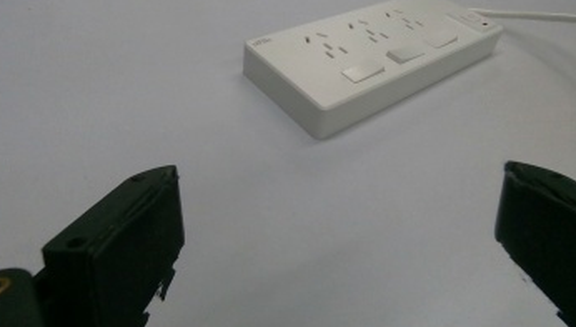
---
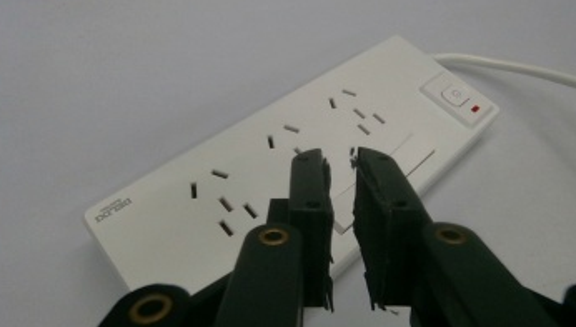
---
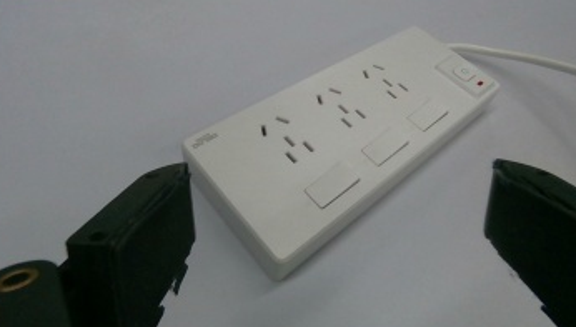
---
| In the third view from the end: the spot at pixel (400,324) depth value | 15.1 cm |
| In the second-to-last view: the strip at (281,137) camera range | 18.1 cm |
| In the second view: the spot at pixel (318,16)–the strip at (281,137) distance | 14.6 cm |
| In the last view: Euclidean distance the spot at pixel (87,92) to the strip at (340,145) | 16.7 cm |
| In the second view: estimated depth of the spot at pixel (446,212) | 19.5 cm |
